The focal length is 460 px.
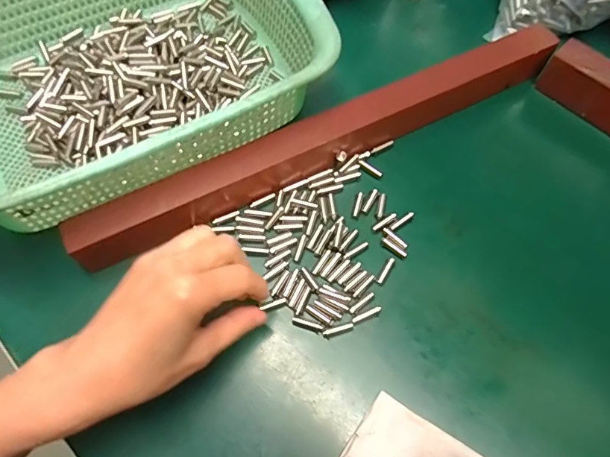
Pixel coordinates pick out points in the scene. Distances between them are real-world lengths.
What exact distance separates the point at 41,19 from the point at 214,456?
14.63 inches

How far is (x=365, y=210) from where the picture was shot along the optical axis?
0.342 meters

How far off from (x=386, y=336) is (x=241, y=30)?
295 mm

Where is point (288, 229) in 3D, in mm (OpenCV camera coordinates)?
(-12, 1, 336)

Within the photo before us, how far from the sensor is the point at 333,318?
306mm

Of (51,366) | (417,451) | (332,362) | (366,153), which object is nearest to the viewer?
(51,366)

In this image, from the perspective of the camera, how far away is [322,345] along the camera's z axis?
303 millimetres

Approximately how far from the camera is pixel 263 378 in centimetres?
29.3

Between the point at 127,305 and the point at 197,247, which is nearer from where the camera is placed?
the point at 127,305

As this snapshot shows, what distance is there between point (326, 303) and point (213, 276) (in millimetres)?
96

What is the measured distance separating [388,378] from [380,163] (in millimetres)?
163

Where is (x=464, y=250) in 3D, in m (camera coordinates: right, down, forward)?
(0.118, 0.017, 0.334)

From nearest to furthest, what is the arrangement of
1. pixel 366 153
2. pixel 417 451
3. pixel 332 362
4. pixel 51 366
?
pixel 51 366
pixel 417 451
pixel 332 362
pixel 366 153

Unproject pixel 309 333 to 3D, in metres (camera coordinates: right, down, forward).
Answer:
(0.003, 0.071, 0.306)

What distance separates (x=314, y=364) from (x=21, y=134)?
29.1 cm

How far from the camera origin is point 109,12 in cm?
40.7

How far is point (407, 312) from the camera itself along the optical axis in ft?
1.021

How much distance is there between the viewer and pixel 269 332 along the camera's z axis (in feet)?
1.002

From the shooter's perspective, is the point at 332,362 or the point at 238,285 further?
the point at 332,362

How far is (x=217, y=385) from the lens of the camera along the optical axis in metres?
0.293

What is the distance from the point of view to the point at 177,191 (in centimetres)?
31.3

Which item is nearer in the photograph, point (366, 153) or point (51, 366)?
point (51, 366)

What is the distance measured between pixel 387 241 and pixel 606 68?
0.704 feet
